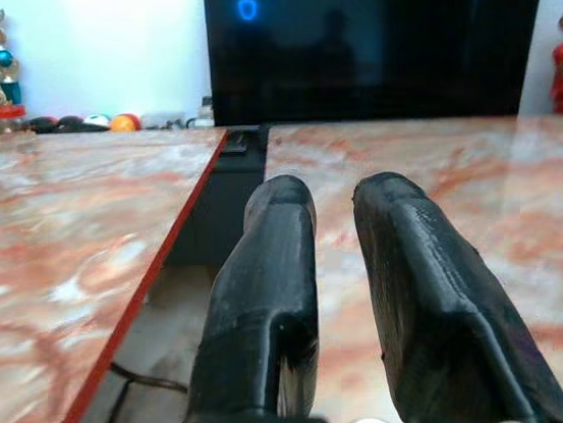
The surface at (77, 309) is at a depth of 34.7 cm.
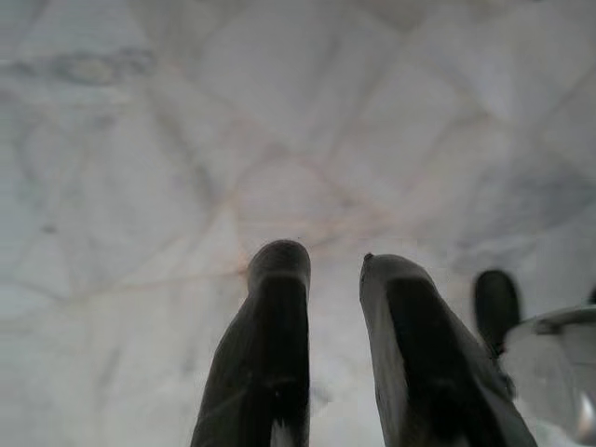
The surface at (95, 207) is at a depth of 82.5 cm.
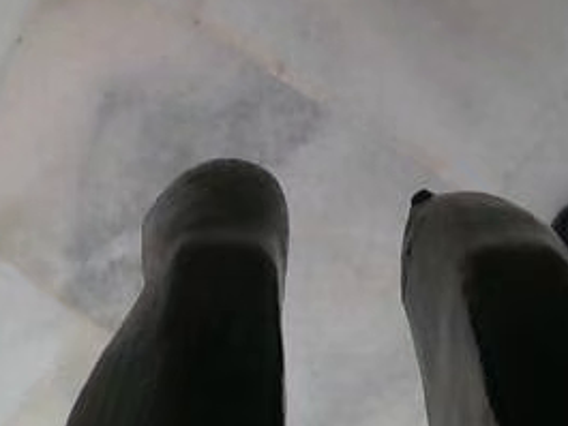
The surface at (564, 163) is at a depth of 63.9 cm.
